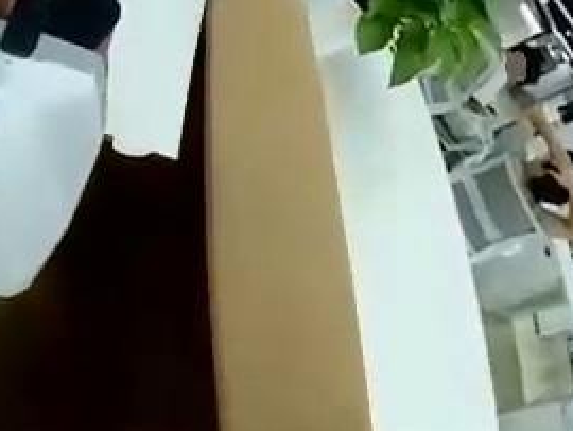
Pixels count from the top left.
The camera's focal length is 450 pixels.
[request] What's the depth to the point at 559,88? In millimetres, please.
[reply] 4926 mm
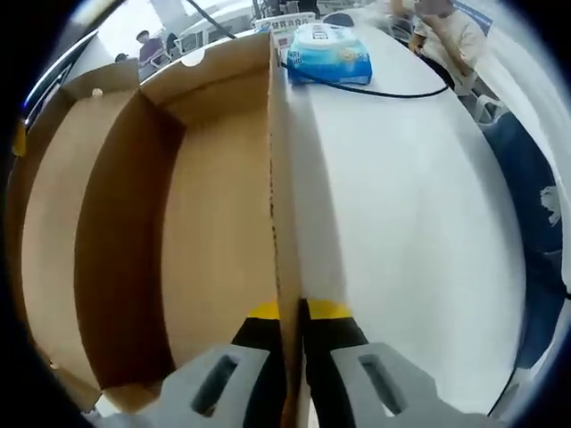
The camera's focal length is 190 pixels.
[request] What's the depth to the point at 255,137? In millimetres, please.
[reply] 170 mm
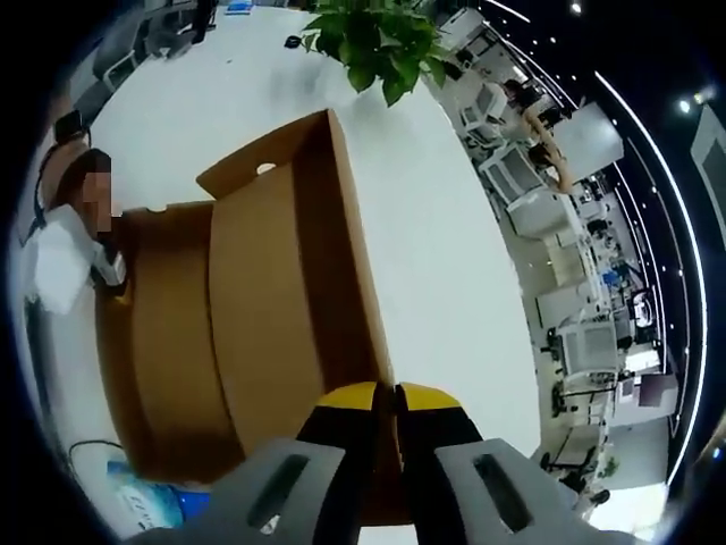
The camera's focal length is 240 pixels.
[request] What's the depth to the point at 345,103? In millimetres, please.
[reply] 500 mm
